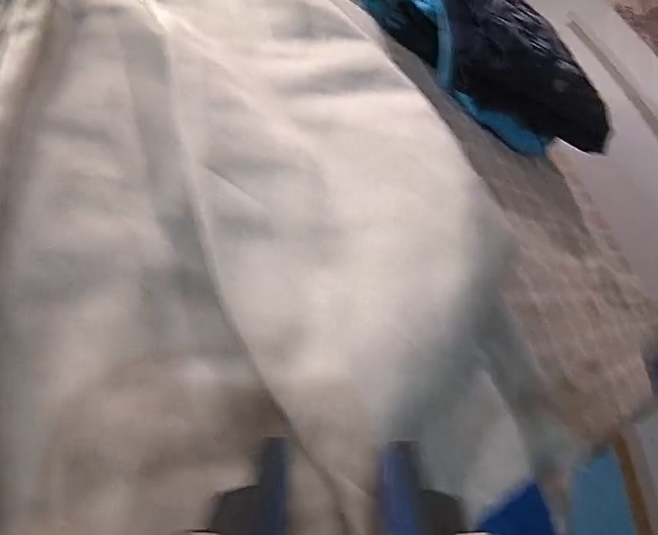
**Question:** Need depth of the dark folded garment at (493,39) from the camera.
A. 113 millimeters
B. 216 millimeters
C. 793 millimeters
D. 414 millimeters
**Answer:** D

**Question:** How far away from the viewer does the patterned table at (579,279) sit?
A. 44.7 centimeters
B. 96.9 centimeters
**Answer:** A

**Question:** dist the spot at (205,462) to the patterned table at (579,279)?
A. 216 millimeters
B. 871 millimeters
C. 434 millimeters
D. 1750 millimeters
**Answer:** C

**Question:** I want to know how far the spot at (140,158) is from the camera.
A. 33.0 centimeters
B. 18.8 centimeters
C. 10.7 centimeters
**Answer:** B

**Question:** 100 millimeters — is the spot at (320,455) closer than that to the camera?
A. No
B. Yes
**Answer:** A

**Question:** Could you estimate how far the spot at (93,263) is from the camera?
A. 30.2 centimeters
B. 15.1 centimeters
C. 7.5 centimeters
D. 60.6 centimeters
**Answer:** B

